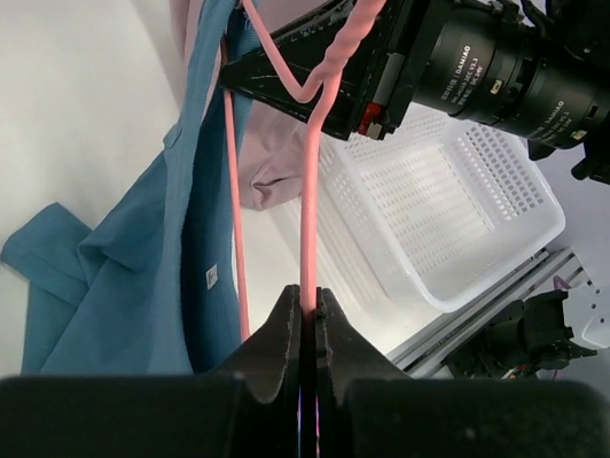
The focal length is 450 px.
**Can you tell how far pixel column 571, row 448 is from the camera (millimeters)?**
30 mm.

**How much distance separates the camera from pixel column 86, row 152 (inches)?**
19.7 in.

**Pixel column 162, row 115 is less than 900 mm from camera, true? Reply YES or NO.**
YES.

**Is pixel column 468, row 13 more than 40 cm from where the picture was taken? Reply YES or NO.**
NO.

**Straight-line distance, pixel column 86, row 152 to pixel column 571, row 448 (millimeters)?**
548 mm.

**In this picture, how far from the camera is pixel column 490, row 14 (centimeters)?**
22.3 cm.

